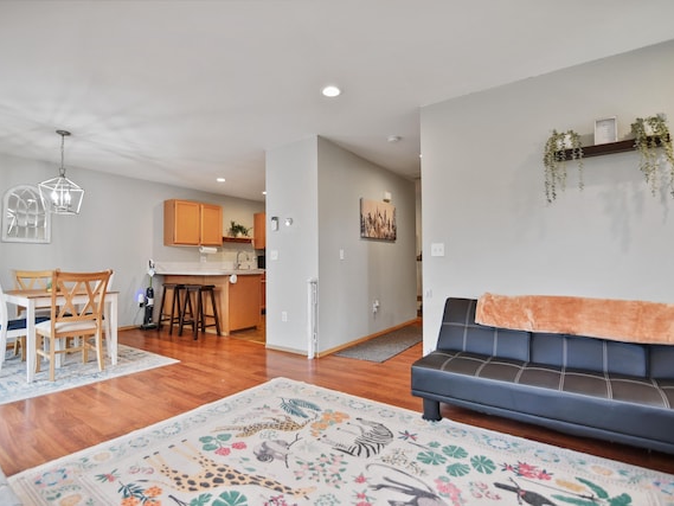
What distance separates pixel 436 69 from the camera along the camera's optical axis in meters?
2.73

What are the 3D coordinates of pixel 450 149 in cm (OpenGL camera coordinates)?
(105, 95, -322)

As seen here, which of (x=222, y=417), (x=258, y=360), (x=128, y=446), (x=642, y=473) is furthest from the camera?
(x=258, y=360)

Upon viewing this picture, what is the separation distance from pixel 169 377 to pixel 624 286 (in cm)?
390

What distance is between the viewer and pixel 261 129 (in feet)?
13.0

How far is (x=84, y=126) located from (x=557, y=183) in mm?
4630

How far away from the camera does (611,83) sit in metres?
2.55

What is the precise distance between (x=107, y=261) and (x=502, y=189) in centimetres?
586

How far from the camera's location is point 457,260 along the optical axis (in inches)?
124

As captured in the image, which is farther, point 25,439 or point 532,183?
point 532,183

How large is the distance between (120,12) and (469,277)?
123 inches

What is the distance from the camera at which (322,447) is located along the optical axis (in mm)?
2077

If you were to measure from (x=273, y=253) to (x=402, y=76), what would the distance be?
2629 mm

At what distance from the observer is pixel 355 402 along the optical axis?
2716mm

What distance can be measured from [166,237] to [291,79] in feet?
15.4

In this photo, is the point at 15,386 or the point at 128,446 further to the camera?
the point at 15,386

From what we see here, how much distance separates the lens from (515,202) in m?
2.89

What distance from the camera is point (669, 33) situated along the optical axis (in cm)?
231

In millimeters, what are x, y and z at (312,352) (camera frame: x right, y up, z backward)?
(-288, -1157, -4056)

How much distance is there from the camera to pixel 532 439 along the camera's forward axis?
2.15 metres

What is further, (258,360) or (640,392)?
(258,360)

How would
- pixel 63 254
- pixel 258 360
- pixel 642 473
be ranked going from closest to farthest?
pixel 642 473, pixel 258 360, pixel 63 254

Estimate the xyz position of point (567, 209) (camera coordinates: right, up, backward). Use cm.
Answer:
(178, 34, -268)
